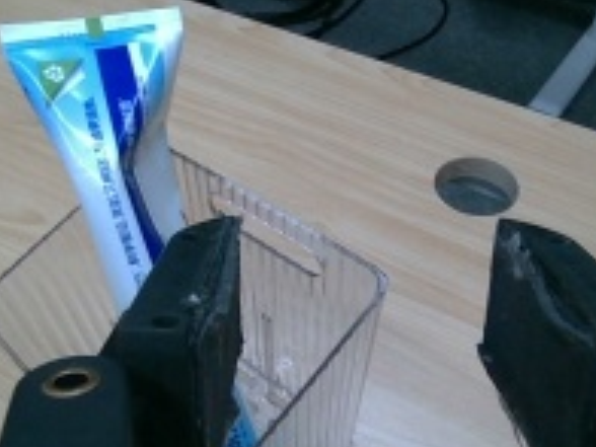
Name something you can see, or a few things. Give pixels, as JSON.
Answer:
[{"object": "clear plastic cup", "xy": [269, 354]}]

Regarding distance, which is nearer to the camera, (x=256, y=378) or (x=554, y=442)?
(x=554, y=442)

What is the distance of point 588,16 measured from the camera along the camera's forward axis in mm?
1635

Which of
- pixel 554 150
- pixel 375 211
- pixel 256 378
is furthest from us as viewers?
pixel 554 150

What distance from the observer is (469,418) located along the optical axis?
0.295 metres

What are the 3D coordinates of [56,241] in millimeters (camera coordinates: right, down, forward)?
(-85, 7, 234)

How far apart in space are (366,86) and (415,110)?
1.64 inches

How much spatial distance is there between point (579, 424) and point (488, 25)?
1.687 m

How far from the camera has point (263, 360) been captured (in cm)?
30.1

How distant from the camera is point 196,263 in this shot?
90mm

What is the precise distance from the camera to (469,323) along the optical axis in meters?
0.329

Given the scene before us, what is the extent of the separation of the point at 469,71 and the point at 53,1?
44.60 inches

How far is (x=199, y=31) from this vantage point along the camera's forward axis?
1.685 ft

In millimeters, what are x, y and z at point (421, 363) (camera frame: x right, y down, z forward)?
(59, 67, 315)

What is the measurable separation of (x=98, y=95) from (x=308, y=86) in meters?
0.267

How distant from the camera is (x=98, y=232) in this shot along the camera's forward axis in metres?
0.217

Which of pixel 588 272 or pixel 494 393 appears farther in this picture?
pixel 494 393

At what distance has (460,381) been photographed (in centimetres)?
30.7
